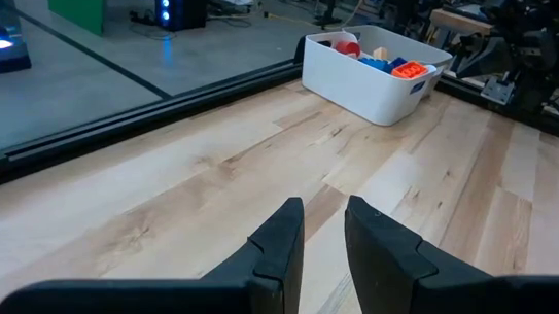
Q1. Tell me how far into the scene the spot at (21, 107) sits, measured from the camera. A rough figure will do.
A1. 1871mm

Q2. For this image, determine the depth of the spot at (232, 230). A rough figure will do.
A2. 293mm

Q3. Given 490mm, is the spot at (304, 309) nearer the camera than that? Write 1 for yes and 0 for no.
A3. 1

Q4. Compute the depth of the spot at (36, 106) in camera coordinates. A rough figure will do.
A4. 1904mm

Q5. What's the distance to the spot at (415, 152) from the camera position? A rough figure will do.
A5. 461mm

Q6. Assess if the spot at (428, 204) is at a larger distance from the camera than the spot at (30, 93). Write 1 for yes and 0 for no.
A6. 0

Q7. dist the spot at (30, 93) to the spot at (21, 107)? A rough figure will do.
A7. 180mm

